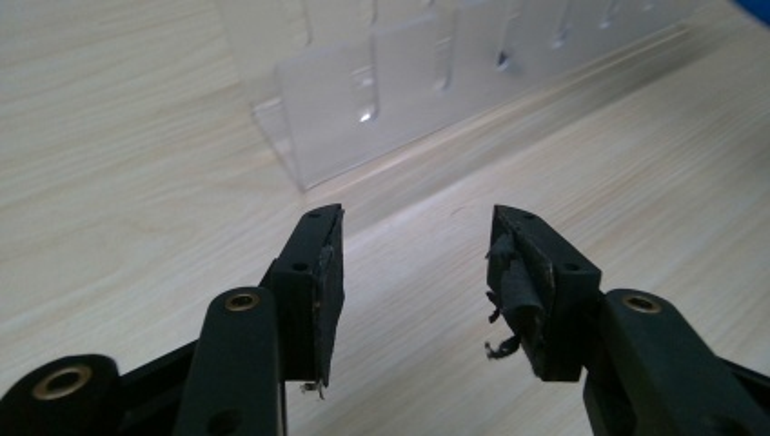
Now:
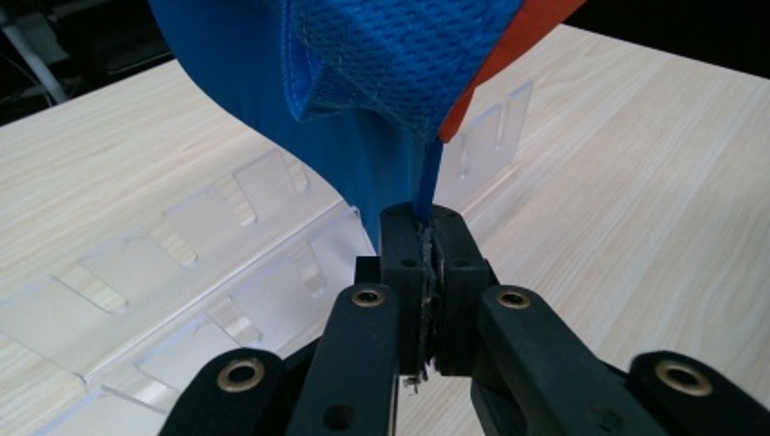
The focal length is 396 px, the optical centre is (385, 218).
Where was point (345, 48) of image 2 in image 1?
moved
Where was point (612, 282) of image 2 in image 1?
out of view
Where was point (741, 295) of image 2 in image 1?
out of view
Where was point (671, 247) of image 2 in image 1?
out of view
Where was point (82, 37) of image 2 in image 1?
out of view
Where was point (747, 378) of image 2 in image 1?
out of view
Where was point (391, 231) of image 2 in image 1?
on the gripper
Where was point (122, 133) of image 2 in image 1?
out of view
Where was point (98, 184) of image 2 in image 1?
out of view
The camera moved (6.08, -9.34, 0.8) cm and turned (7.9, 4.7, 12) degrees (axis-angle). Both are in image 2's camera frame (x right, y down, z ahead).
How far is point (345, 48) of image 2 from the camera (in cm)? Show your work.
In image 1: it moved, so can't triangulate
Depth by eye ≈ 7.5 cm
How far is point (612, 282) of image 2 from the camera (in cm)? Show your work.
In image 1: out of view, so can't triangulate
Depth by eye ≈ 23.0 cm
